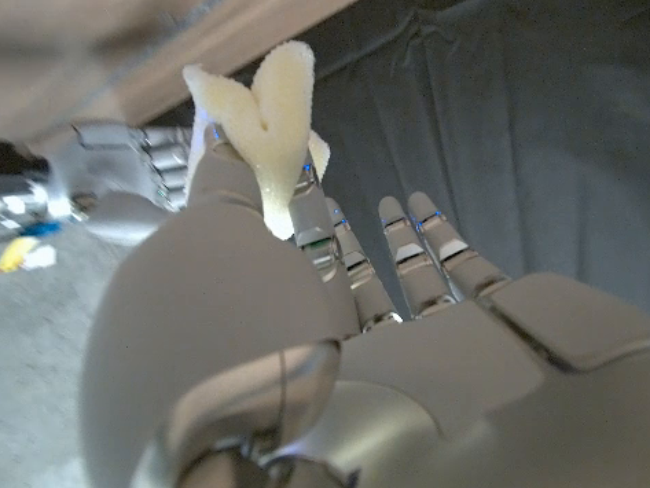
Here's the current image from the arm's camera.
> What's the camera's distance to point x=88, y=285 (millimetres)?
Close to 802mm.
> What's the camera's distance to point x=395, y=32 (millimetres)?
Close to 499mm.
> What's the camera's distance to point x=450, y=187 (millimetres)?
Close to 556mm.
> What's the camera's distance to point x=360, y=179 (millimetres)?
Close to 632mm.
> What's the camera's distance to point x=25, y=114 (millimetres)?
Close to 454mm.
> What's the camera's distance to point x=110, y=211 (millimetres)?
Close to 272mm.
